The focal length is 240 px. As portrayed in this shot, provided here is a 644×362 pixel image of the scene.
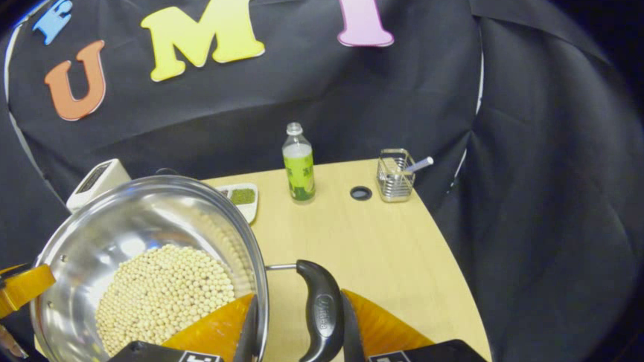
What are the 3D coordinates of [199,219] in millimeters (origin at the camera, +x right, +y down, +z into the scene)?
(-110, 38, 194)

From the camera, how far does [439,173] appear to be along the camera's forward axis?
963 mm

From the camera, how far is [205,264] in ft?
0.61

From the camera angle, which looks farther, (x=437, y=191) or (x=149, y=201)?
(x=437, y=191)

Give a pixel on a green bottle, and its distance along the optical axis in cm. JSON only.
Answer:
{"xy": [298, 163], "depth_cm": 49.8}

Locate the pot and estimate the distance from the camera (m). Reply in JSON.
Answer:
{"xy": [129, 227], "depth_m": 0.188}

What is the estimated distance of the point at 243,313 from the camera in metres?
0.10

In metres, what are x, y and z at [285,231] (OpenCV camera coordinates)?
(-0.079, 0.125, 0.505)

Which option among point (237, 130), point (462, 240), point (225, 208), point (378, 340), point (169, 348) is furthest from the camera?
point (462, 240)

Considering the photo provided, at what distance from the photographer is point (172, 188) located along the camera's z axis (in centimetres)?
19.4

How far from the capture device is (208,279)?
6.93 inches

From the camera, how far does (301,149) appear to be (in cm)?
48.9

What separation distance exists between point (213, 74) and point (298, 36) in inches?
10.82

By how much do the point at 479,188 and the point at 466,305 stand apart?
26.09 inches

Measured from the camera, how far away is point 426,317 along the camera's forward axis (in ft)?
1.05

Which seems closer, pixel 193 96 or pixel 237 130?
pixel 193 96

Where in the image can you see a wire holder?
[397,175]

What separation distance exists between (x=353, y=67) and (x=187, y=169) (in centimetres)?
66.7

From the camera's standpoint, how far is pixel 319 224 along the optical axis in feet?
1.70

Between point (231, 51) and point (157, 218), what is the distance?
599 millimetres
